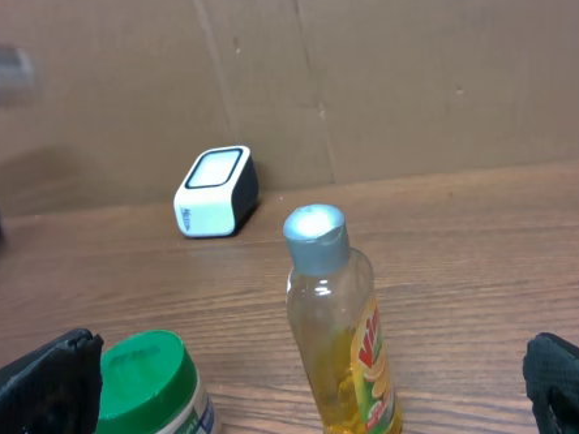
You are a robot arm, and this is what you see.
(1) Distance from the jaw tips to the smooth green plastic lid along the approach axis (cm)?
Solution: 11.2 centimeters
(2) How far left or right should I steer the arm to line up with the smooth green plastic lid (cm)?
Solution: 10.5 centimeters to the left
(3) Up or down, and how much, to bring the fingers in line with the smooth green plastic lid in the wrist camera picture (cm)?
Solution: 12.9 centimeters down
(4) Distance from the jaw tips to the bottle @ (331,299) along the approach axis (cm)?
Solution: 9.9 centimeters
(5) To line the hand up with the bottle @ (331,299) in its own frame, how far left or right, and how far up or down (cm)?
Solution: 0.4 centimeters to the right / 6.2 centimeters down
